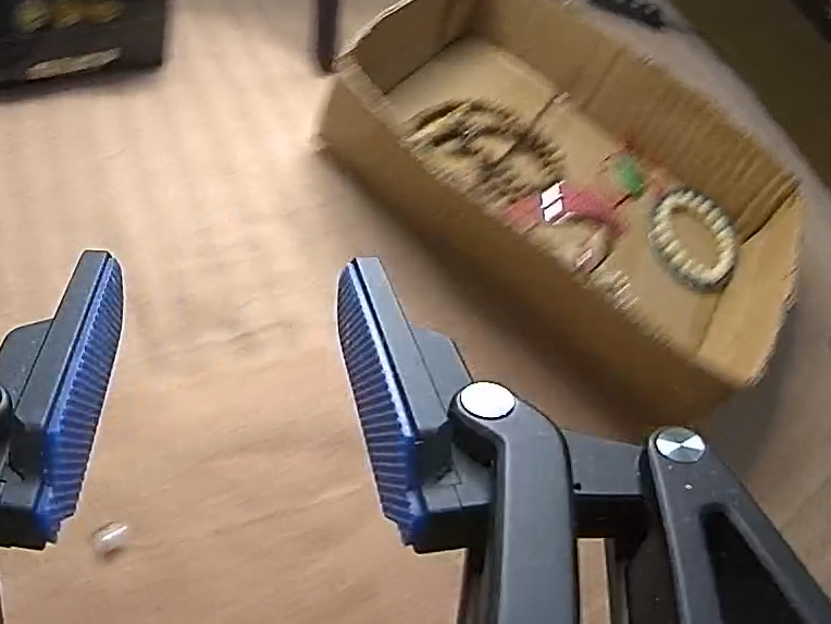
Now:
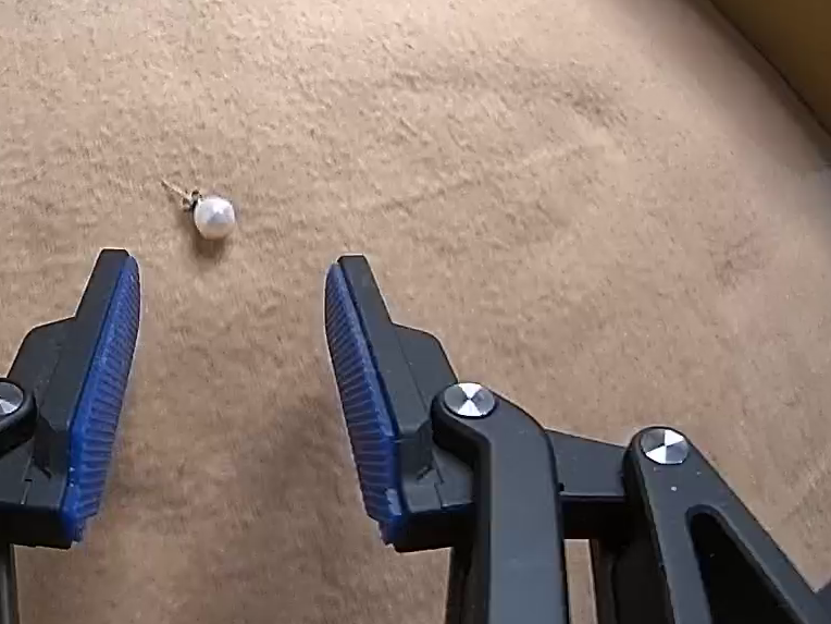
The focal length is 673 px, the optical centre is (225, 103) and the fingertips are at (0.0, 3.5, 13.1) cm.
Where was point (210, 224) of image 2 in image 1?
[104, 544]
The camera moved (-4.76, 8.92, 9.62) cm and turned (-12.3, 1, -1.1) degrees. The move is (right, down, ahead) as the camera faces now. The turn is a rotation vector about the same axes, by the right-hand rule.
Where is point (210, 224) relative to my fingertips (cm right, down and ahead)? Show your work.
Match in image 1: (104, 544)
Lens distortion: too large to triangulate
Depth: about 14.2 cm
Right of the camera = (x - centre x) * depth / focal length = (210 - 225) * 14.2 / 673 = -0.3 cm
Down from the camera = (y - centre y) * depth / focal length = (224 - 103) * 14.2 / 673 = 2.6 cm
Offset = (right, down, depth) - fingertips = (-0.3, 2.6, 14.2) - (0.0, 3.5, 13.1) = (-0.3, -0.9, 1.1) cm
Would the fingertips close on that exact spot? maybe
